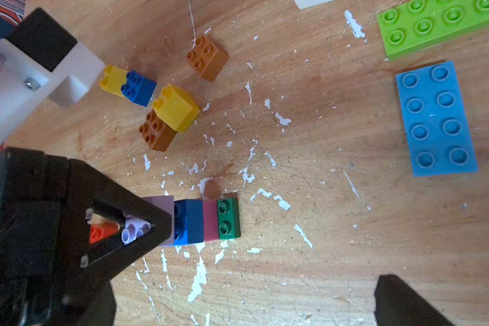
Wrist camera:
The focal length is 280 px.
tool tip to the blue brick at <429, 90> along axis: 0.107 metres.
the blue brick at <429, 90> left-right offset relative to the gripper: 0.117 metres right.
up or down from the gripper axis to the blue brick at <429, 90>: Up.
